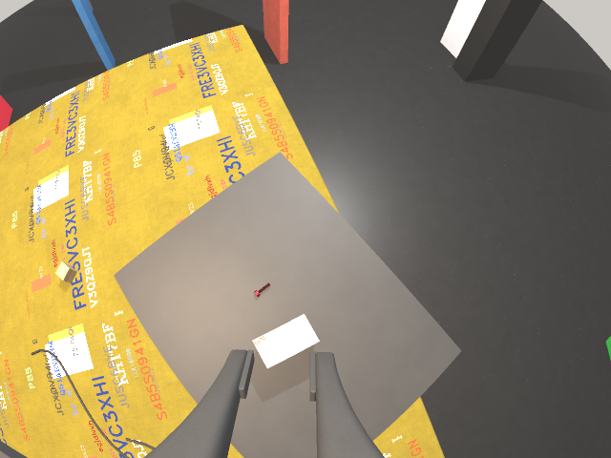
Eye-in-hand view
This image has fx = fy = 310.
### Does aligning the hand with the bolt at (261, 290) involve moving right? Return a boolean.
false

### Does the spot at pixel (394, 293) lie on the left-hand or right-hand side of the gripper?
For the spot at pixel (394, 293), it's right.

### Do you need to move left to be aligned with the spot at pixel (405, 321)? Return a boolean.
false

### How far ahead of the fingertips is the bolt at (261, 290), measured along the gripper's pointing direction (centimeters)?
Around 32.9 centimeters to go.

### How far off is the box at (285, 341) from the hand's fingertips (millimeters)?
It measures 292 millimeters.

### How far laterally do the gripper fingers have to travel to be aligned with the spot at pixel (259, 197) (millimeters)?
Best guess: 77 millimeters left.

